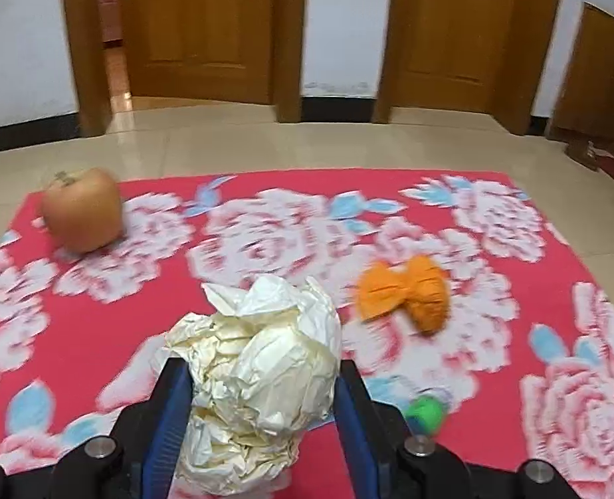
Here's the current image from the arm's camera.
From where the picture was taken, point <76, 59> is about 1.36 metres away.
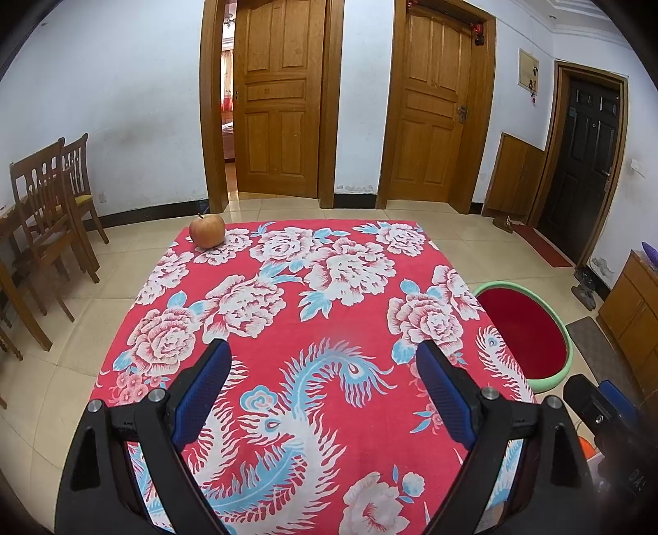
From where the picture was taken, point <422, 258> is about 0.45 metres away.
